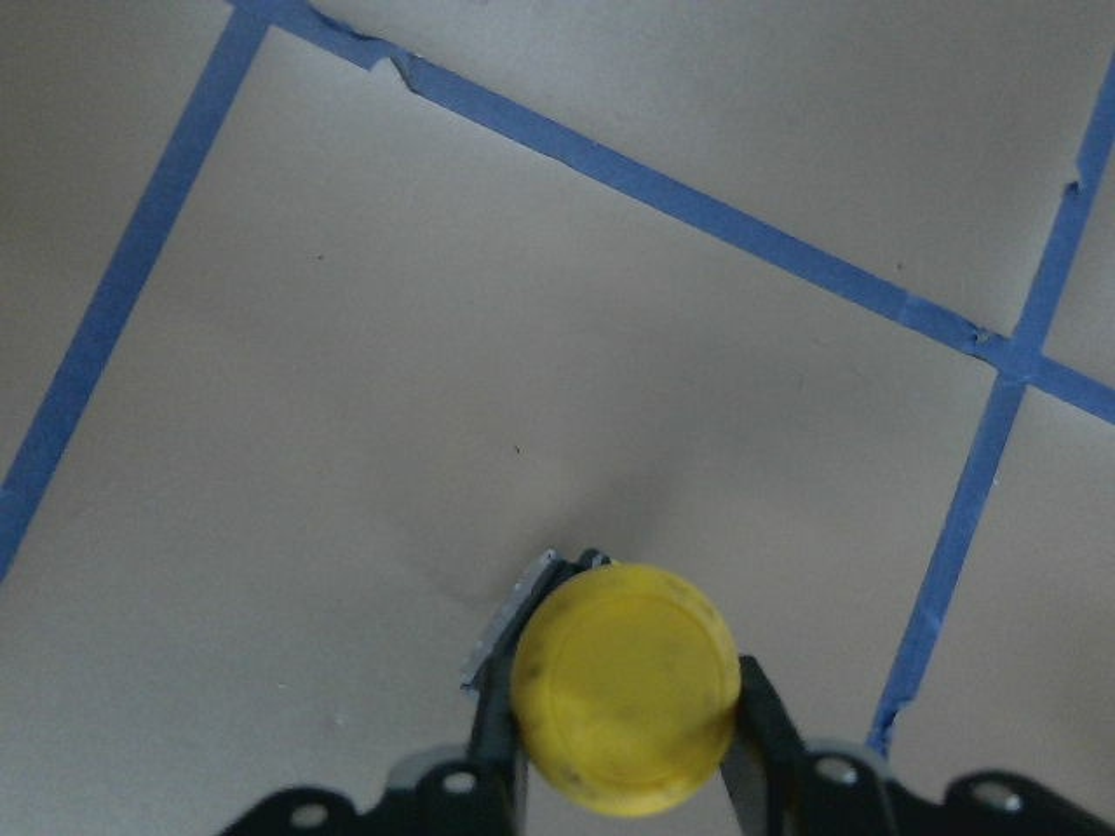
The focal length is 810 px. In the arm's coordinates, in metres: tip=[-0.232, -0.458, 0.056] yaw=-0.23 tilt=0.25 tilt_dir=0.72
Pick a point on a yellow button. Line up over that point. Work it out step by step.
Yellow button: at (624, 678)
Spot straight below the gripper: (620, 709)
Error right in the image ≈ -0.004 m
Error up in the image ≈ 0.011 m
Image right, in the arm's axes = (cos(yaw), sin(yaw)) = (cos(-0.23), sin(-0.23)) = (0.974, -0.228)
Image up, in the arm's axes = (-sin(yaw), cos(yaw)) = (0.228, 0.974)
Move = error right × image right + error up × image up = -0.004 × (0.974, -0.228) + 0.011 × (0.228, 0.974) = (-0.001, 0.012) m
Target = tip + move = (-0.232, -0.458) + (-0.001, 0.012) = (-0.233, -0.446) m
Distance to move = √((-0.001)² + 0.012²) = 0.012 m
Lined up before moving (within 0.02 m)? 0.012 < 0.02, so yes
